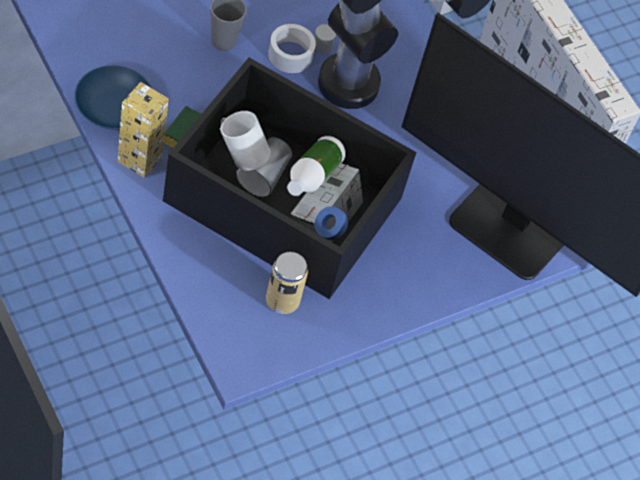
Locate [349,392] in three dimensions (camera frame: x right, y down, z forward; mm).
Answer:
(75, 387, 4550)

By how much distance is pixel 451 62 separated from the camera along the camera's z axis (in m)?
3.508

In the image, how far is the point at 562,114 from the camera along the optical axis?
11.134 ft

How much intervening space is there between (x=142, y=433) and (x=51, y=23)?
109.6cm

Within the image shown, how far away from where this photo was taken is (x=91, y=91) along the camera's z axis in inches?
148.46

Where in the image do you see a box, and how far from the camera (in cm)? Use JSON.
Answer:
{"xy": [142, 129], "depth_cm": 355.7}

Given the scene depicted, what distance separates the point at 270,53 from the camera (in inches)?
152.75

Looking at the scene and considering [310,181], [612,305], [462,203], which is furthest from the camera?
[612,305]

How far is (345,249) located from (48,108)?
1.477 metres

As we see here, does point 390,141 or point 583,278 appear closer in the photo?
point 390,141

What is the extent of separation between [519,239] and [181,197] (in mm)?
707

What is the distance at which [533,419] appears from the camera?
4.584 metres

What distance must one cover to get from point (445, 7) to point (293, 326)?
1.933 metres

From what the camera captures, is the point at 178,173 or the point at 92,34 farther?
the point at 92,34

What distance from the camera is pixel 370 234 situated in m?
3.628

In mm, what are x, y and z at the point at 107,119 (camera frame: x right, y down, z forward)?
(-444, -252, 3746)

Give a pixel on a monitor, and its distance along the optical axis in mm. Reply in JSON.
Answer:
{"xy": [526, 162], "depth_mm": 3559}

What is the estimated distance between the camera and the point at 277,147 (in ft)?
12.069

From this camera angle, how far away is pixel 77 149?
4.826m
